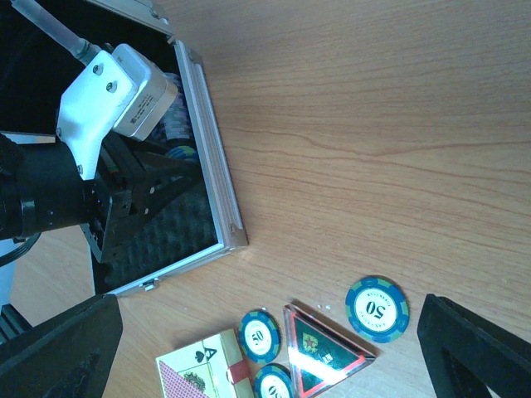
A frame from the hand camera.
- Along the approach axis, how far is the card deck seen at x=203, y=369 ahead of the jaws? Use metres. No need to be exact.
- 0.10 m
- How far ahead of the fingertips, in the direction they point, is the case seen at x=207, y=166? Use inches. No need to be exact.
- 7 in
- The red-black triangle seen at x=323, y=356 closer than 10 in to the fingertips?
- yep
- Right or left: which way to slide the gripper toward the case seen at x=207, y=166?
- left
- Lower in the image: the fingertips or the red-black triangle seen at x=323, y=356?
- the red-black triangle seen at x=323, y=356
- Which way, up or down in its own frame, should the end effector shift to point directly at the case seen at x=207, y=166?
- down
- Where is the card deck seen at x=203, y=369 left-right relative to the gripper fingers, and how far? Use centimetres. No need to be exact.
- 5 cm left
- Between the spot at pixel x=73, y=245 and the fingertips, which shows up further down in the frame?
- the fingertips
